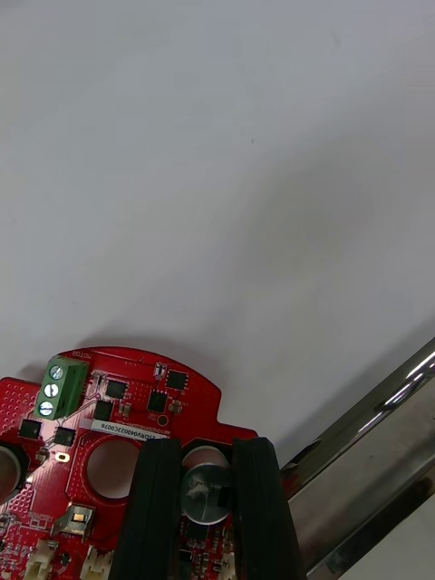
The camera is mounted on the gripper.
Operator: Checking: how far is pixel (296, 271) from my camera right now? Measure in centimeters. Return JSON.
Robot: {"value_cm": 13.9}
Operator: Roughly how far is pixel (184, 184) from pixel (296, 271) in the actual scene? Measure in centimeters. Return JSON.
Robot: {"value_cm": 5.4}
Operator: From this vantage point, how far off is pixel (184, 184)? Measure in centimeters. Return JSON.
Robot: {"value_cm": 12.7}
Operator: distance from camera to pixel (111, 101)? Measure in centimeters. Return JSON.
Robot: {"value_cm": 11.9}
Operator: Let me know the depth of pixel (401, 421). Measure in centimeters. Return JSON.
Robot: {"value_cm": 14.2}
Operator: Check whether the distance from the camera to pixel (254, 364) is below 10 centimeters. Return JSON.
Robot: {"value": false}
